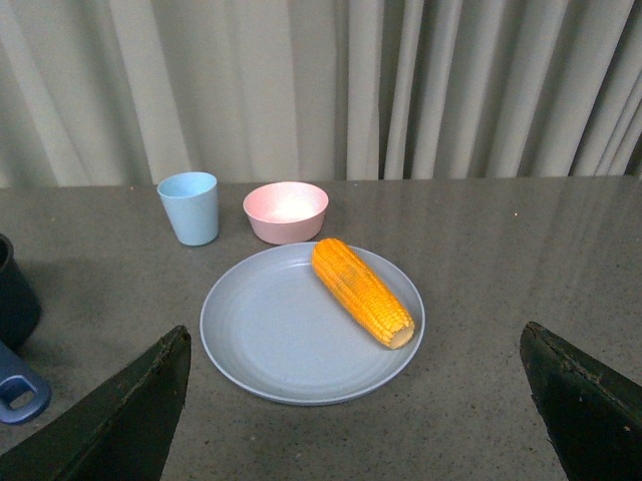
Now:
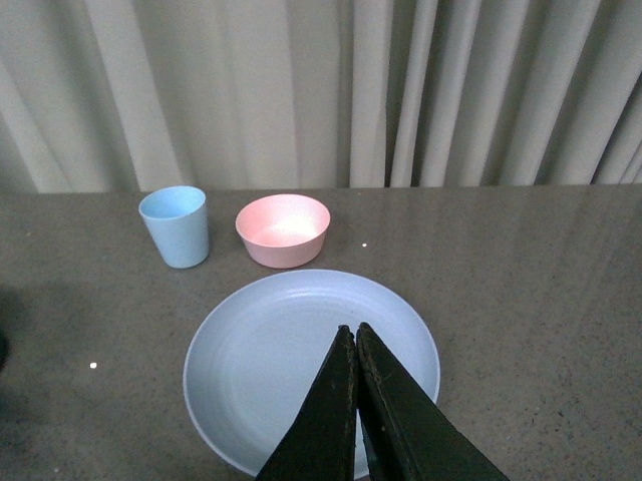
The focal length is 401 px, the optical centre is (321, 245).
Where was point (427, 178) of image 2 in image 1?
[418, 171]
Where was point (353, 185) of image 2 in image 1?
[350, 177]
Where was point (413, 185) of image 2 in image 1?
[405, 178]
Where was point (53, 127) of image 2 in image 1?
[76, 124]
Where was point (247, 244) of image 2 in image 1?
[253, 222]
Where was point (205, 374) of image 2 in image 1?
[218, 325]
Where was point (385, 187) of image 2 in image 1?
[379, 179]
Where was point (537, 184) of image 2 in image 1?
[519, 176]
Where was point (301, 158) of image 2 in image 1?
[302, 153]
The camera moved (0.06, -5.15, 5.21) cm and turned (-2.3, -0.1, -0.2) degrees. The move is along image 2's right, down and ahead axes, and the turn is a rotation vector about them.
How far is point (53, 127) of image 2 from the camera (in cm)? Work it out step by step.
In image 1: (76, 124)
Lens distortion: small
Without the rotation = (76, 124) rotated by (2.3, 0.1, 0.2) degrees = (74, 105)
Parallax in y = 105 - 127 = -22 px
Pixels from centre = 105 - 245 = -140 px
Depth = (focal length × move down - pixels from centre × move ahead) / parallax = (401 × (-5.15) - (-140) × 5.21) / (-22) = (-2065.15 - (-729.4)) / (-22) = -1335.75 / (-22) = 60.7 cm
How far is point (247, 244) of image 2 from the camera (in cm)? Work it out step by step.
In image 1: (253, 222)
Lens distortion: small
Without the rotation = (253, 222) rotated by (2.3, 0.1, 0.2) degrees = (254, 206)
Parallax in y = 206 - 244 = -38 px
Pixels from centre = 206 - 245 = -39 px
Depth = (focal length × move down - pixels from centre × move ahead) / parallax = (401 × (-5.15) - (-39) × 5.21) / (-38) = (-2065.15 - (-203.19)) / (-38) = -1861.96 / (-38) = 49.0 cm
